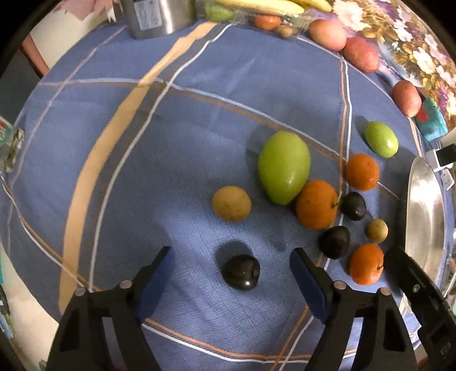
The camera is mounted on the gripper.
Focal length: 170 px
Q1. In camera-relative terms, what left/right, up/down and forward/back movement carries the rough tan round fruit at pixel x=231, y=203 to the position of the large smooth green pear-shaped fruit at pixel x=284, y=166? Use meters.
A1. 0.034 meters right; 0.024 meters up; 0.002 meters back

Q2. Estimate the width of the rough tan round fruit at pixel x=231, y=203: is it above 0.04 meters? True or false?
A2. false

